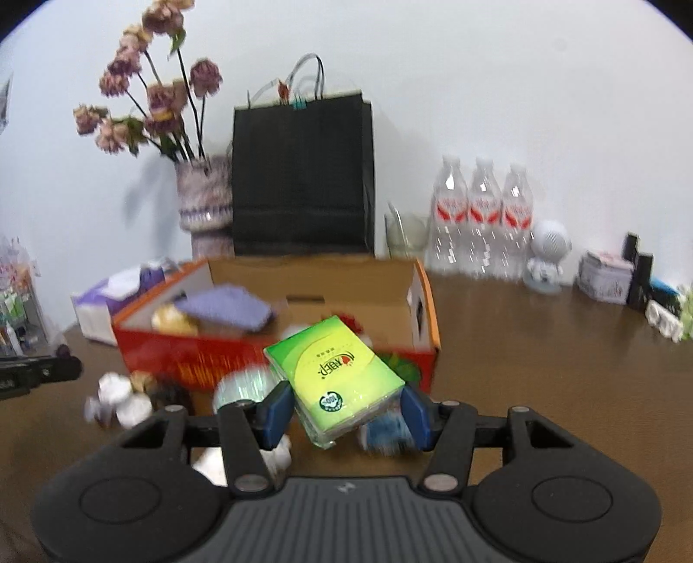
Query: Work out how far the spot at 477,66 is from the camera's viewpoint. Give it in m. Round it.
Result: I'd estimate 0.44 m.
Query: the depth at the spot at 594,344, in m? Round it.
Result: I'd estimate 0.36 m.
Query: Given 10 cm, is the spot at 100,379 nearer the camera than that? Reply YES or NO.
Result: NO
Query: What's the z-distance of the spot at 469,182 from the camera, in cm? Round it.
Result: I'd say 54 cm.
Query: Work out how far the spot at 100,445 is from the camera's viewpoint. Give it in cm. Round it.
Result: I'd estimate 21 cm.
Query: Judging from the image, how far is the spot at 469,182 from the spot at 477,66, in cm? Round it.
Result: Approximately 25 cm.
